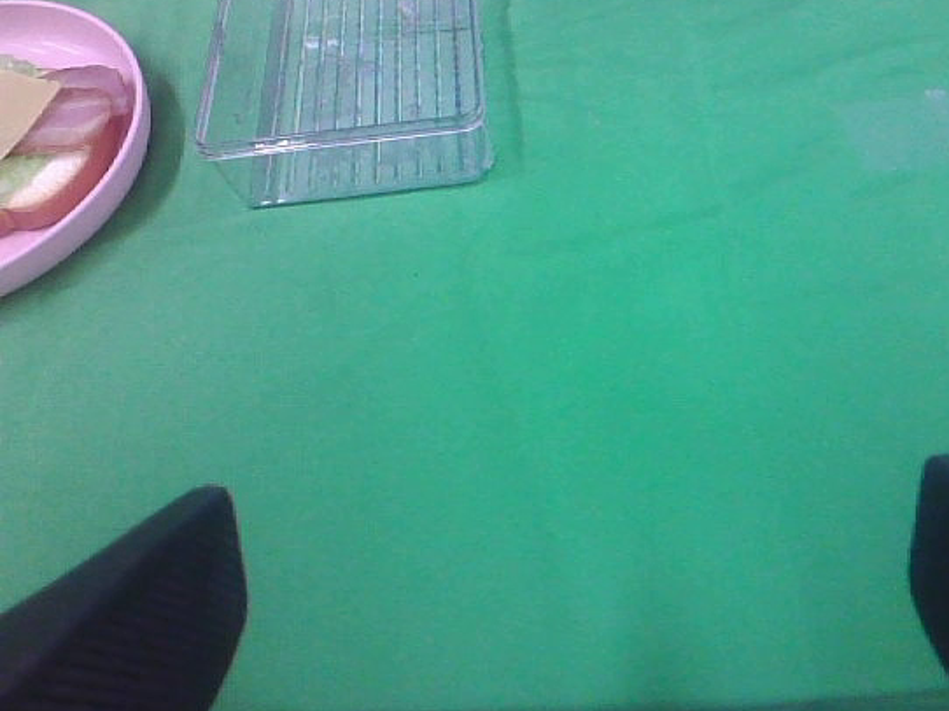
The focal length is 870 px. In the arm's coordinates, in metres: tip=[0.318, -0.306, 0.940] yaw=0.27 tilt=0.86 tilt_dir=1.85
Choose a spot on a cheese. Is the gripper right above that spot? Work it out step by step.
Cheese: pixel (25, 97)
Going straight down, the gripper lands at: (547, 681)
Offset right in the picture: about -0.256 m
Offset up in the picture: about 0.266 m
Picture right, in the arm's axes = (cos(yaw), sin(yaw)) = (cos(0.27), sin(0.27)) = (0.964, 0.267)
Picture up, in the arm's axes = (-sin(yaw), cos(yaw)) = (-0.267, 0.964)
Move = offset right * picture right + offset up * picture up = -0.256 * (0.964, 0.267) + 0.266 * (-0.267, 0.964) = (-0.318, 0.188) m
New position = tip + move = (0.318, -0.306) + (-0.318, 0.188) = (0.000, -0.118) m
Distance to move = sqrt((-0.318)^2 + 0.188^2) = 0.369 m
Lined up (within 0.02 m)? 0.369 >= 0.02, so no
